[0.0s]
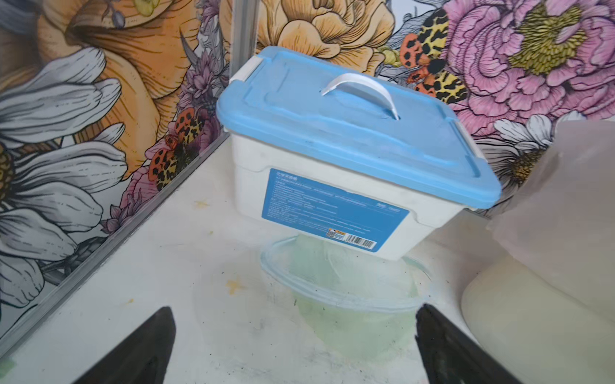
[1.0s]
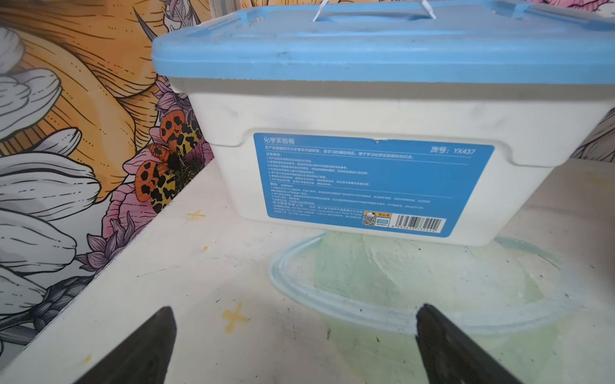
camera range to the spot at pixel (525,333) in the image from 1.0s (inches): 7.8
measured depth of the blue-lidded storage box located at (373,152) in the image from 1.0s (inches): 7.4
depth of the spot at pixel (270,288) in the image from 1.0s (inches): 8.9
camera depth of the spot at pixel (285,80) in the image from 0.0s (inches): 12.7
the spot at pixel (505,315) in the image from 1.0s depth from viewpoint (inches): 8.2
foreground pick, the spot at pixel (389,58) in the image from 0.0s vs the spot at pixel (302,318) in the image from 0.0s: spot at pixel (302,318) in the image from 0.0s
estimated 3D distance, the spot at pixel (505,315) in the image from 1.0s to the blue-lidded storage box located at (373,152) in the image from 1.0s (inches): 6.5
